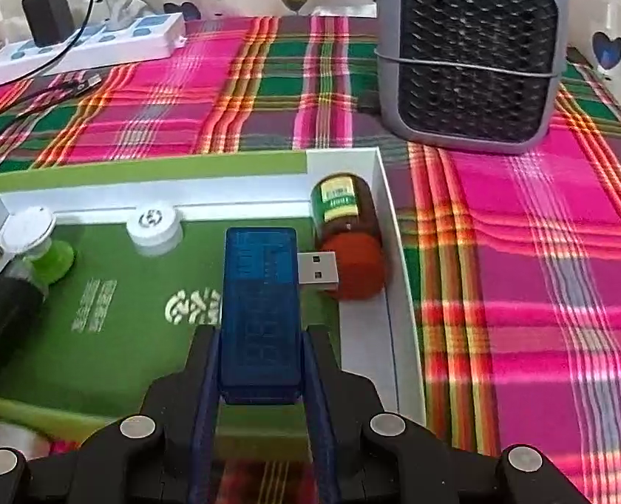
1. So which is further, the white-lidded green jar near (33, 238) or the power strip near (86, 43)?
the power strip
2. How long would a straight line from the red-capped bottle near (344, 233) to the power strip near (86, 43) be?
15.2 inches
3. Which is more close to camera, the grey heater near (469, 46) or the red-capped bottle near (344, 233)?
the red-capped bottle
4. Which is nearest the camera out of point (280, 117) and the white cap near (154, 227)?
the white cap near (154, 227)
5. What's farther from the viewpoint: point (148, 97) or point (100, 339)?
point (148, 97)
6. What is the depth value of point (208, 313)?
8.1 inches
7. Looking at this photo, is point (99, 447) or point (376, 361) farther from where the picture was taken?
point (376, 361)
8. Is point (289, 366) more distant from the camera than 2.2 inches? Answer yes or no.
yes
